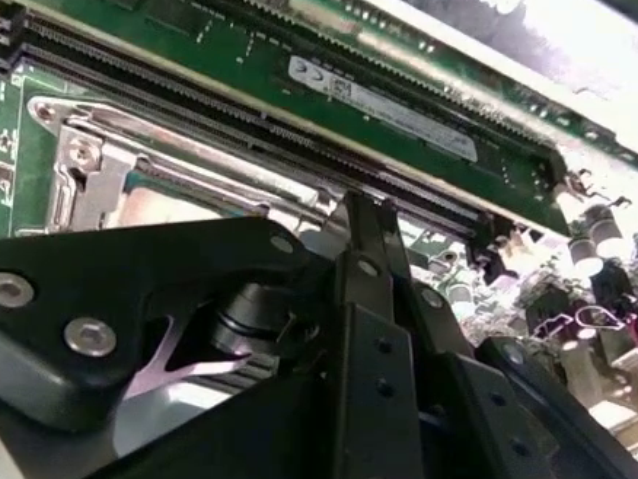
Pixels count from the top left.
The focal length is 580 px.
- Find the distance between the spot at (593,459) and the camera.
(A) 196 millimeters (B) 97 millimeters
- (B) 97 millimeters
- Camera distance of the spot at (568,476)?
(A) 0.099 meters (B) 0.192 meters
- (A) 0.099 meters
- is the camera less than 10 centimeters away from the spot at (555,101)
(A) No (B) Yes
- (B) Yes
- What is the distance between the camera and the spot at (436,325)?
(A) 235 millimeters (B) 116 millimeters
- (B) 116 millimeters
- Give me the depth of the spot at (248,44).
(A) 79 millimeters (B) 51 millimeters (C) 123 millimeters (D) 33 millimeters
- (C) 123 millimeters
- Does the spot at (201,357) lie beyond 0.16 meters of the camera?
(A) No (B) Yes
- (A) No
